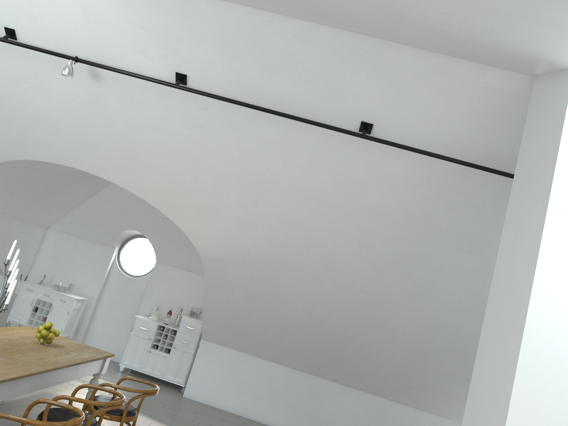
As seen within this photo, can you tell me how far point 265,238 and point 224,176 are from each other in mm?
983

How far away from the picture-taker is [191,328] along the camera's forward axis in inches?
320

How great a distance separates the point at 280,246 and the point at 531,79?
3300 millimetres

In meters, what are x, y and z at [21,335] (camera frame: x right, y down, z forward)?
(-2.53, 1.33, 4.75)

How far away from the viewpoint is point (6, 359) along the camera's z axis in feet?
12.5

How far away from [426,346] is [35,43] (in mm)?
5899

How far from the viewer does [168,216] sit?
6257 millimetres

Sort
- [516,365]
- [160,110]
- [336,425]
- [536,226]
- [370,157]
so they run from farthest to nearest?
1. [336,425]
2. [160,110]
3. [370,157]
4. [536,226]
5. [516,365]

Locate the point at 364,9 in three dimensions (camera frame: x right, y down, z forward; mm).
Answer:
(511, -1205, 3133)

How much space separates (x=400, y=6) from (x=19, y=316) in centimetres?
798

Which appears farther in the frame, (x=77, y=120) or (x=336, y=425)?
(x=336, y=425)

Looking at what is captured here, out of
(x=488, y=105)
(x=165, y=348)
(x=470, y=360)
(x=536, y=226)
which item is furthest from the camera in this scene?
(x=165, y=348)

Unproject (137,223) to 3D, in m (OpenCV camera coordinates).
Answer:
(-2.54, 0.44, 8.54)

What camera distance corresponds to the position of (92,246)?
907 centimetres

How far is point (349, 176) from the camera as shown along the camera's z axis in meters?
5.12

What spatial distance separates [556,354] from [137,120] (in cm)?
443

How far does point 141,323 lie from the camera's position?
8.20 metres

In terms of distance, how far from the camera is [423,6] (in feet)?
8.78

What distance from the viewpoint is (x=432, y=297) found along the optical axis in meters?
5.91

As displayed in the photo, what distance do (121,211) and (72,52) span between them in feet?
12.7

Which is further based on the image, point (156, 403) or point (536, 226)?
point (156, 403)

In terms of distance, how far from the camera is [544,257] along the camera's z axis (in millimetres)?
2984

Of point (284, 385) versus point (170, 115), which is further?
point (284, 385)
